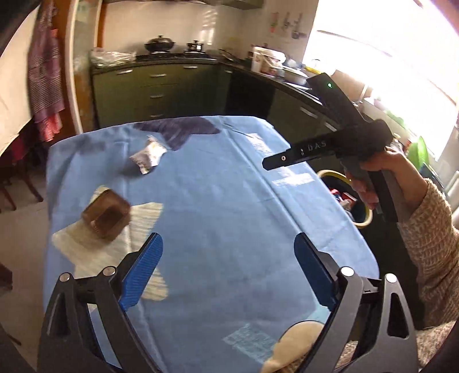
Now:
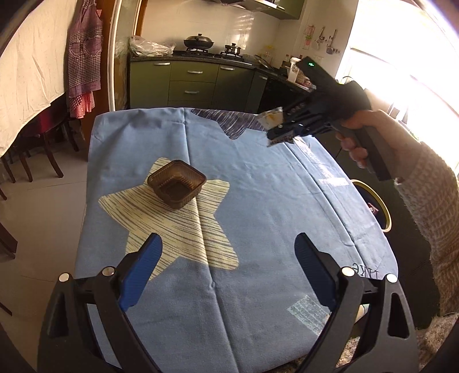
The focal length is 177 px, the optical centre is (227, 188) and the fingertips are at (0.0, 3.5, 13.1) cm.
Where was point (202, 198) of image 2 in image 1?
[134, 226]
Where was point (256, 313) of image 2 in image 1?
[191, 342]
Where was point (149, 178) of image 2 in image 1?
[84, 213]
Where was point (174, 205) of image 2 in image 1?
[104, 239]
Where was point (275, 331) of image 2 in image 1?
[212, 360]
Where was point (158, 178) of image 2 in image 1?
[91, 212]
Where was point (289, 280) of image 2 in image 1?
[225, 308]
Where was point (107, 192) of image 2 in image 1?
[57, 229]
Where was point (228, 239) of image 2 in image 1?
[158, 268]
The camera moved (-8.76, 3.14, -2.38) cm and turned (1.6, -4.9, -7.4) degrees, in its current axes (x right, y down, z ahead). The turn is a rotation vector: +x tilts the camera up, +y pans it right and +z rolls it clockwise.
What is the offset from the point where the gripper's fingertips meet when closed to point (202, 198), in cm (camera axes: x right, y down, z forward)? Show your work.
Same point in image 1: (134, 226)
Lens distortion: too large to triangulate
Estimated depth ≈ 26.7 cm
Right of the camera = (x − centre x) × depth ÷ focal length = (202 − 227) × 26.7 ÷ 177 = -3.8 cm
Down from the camera = (y − centre y) × depth ÷ focal length = (198 − 188) × 26.7 ÷ 177 = 1.5 cm
From the fingertips = (right, down, depth) − fingertips = (-3.8, 1.5, 26.7) − (0.0, 3.5, 13.1) = (-3.8, -2.0, 13.6) cm
Between the fingers? no
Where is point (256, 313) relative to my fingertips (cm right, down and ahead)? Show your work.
Same point in image 1: (191, 342)
Lens distortion: too large to triangulate
Estimated depth ≈ 16.3 cm
Right of the camera ≈ 3.3 cm
Down from the camera ≈ 14.3 cm
From the fingertips = (right, down, depth) − fingertips = (3.3, 14.3, 16.3) − (0.0, 3.5, 13.1) = (3.3, 10.8, 3.2) cm
Between the fingers? no
